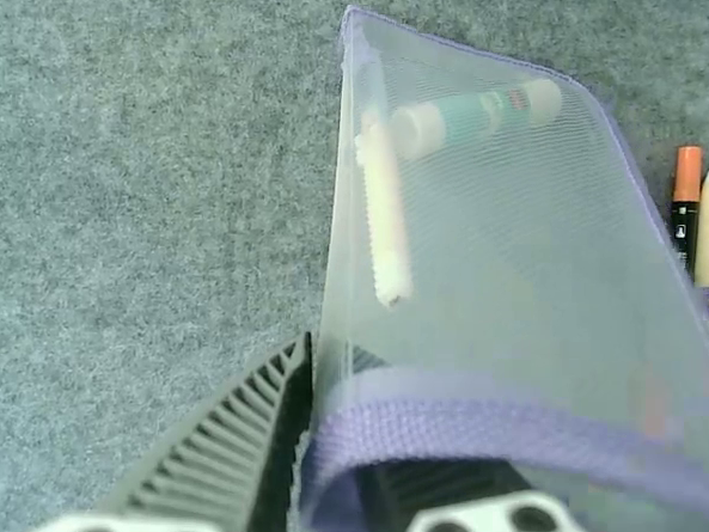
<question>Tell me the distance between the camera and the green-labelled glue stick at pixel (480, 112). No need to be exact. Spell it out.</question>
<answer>twenty-three centimetres</answer>
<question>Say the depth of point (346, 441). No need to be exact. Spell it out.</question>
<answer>ten centimetres</answer>
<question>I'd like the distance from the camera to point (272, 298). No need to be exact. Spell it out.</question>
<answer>twenty-six centimetres</answer>
